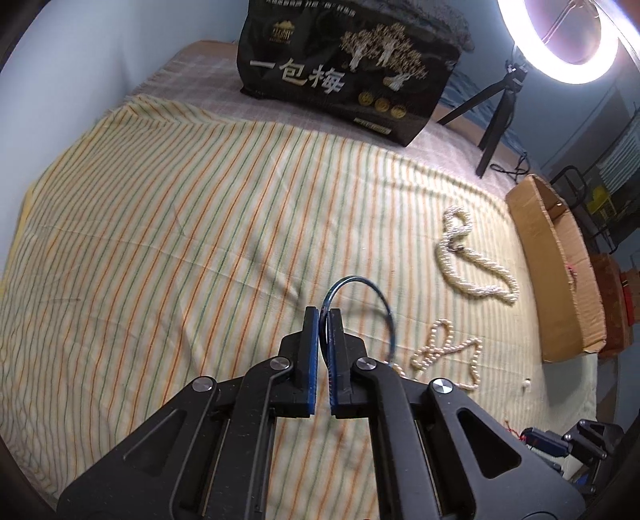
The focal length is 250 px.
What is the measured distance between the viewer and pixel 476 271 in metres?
0.213

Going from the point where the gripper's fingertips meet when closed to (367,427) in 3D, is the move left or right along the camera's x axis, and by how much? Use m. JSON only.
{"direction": "right", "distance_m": 0.031}

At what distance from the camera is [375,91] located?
230 mm

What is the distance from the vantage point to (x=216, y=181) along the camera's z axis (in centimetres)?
18.0

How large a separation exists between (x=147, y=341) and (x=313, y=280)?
0.120m

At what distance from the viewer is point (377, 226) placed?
8.04 inches

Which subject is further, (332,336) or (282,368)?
(332,336)

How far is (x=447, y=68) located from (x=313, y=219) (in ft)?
0.749

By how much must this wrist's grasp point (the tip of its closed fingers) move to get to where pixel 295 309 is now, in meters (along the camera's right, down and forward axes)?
(-0.016, 0.001, 0.024)

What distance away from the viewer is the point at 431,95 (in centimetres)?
21.7

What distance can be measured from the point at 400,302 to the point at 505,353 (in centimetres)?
13.7

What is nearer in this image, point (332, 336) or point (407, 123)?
point (332, 336)

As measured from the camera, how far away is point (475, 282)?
0.206m

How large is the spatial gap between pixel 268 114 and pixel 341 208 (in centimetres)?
14.8

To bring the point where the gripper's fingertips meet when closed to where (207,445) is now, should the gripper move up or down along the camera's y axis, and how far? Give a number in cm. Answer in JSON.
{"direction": "down", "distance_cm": 1.7}

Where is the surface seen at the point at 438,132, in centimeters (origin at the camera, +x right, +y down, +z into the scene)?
(19.6, -20.0, 34.1)

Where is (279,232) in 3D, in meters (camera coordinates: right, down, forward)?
(-0.030, -0.015, 0.176)

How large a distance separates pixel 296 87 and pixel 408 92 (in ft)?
0.420

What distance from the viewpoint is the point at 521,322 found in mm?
199

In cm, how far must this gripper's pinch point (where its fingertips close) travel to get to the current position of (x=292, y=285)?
3.8

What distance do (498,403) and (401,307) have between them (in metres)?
0.147

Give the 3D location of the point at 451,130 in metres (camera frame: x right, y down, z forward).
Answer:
(0.240, -0.225, 0.366)

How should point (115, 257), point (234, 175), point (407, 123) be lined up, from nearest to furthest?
point (115, 257), point (234, 175), point (407, 123)

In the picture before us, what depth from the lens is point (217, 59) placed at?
29.8 centimetres

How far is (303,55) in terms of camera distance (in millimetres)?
208

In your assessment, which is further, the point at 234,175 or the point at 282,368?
the point at 234,175

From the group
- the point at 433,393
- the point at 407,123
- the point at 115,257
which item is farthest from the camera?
the point at 407,123
